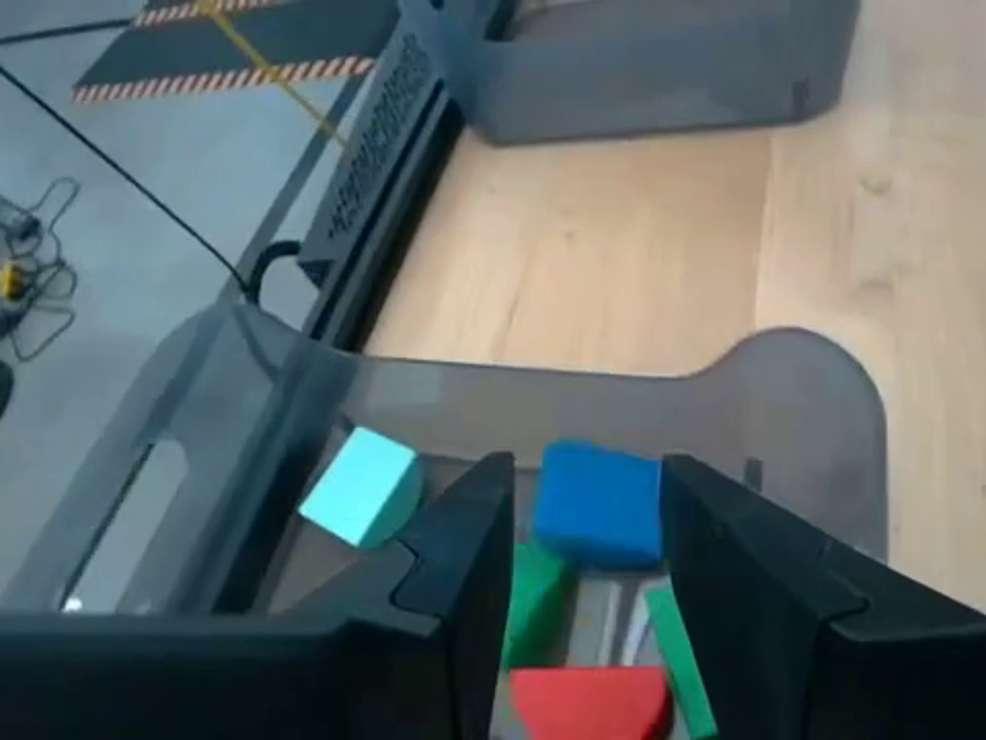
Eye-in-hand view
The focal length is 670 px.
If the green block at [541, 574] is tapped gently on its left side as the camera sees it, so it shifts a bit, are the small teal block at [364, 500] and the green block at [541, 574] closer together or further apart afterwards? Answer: further apart
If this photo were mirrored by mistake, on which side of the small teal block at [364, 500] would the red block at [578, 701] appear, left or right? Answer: left
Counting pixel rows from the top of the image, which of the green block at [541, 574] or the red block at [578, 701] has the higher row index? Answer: the red block
